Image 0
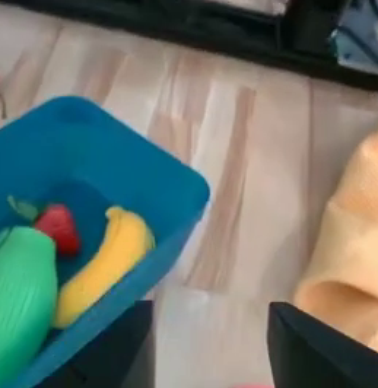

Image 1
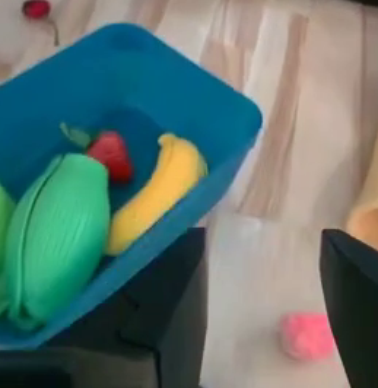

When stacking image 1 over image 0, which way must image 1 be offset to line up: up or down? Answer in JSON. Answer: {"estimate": "down"}
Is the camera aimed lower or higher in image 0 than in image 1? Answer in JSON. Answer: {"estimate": "higher"}
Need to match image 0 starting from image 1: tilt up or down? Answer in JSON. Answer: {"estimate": "up"}
